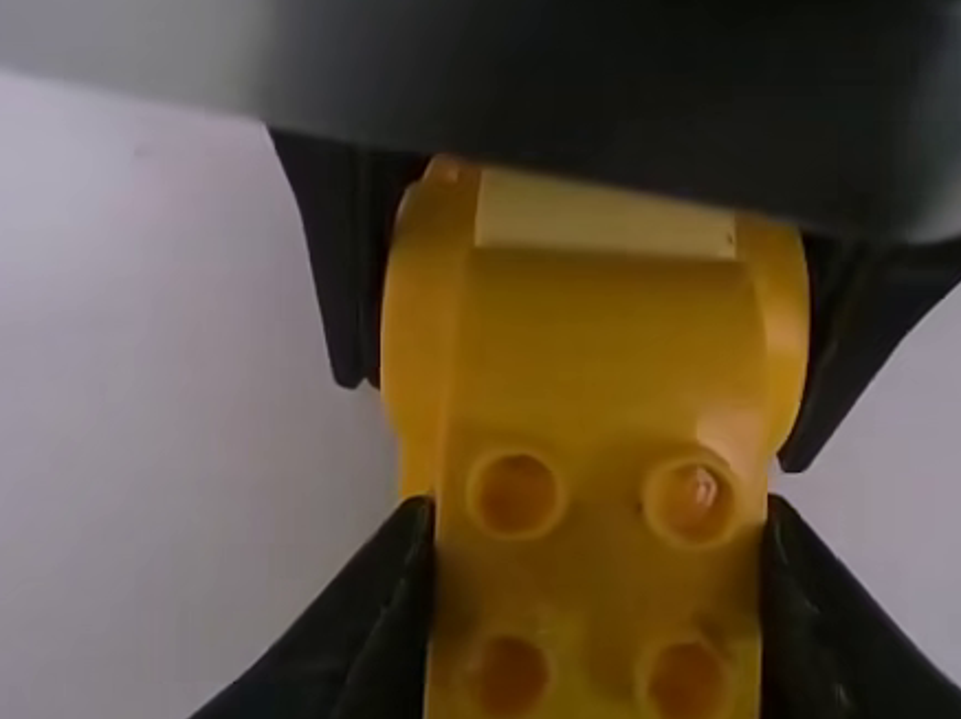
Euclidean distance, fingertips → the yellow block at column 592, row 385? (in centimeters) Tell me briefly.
2.2 centimetres, roughly.
